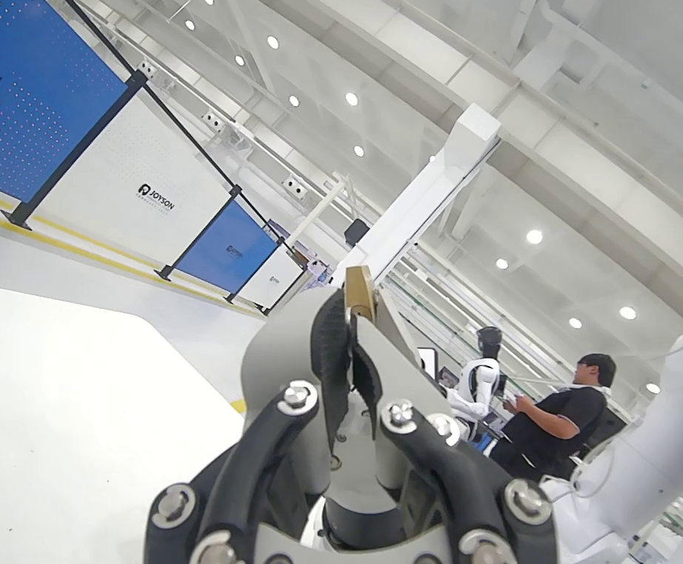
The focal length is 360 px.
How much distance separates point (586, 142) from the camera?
5487 millimetres

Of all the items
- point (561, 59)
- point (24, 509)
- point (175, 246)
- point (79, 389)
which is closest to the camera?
point (24, 509)

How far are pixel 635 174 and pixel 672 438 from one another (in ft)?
21.922

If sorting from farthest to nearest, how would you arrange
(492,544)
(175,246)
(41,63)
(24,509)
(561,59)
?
(561,59)
(175,246)
(41,63)
(24,509)
(492,544)

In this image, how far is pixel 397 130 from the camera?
7126 millimetres

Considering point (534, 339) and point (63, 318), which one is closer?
point (63, 318)

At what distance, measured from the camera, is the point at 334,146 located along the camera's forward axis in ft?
25.365

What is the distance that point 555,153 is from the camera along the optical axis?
556.2 cm

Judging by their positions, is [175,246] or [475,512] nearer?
[475,512]

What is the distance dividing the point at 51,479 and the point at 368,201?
24.981 feet

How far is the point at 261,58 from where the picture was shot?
7587 mm

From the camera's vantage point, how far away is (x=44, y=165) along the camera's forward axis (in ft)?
7.325

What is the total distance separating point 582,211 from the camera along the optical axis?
5.659 metres

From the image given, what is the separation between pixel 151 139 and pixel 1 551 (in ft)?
10.102

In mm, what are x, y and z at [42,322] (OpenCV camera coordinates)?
(-401, 53, 478)

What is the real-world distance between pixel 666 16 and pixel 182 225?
19.321 ft

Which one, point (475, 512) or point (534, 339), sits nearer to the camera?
point (475, 512)

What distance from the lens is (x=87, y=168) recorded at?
2508mm

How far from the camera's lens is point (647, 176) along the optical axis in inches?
205.03

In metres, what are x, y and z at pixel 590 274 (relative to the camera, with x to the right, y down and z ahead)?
(4.457, -0.153, 6.022)

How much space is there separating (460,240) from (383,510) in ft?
25.543

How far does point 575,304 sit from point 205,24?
30.102 ft

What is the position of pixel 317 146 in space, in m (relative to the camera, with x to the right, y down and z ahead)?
(-0.491, -2.828, 7.814)
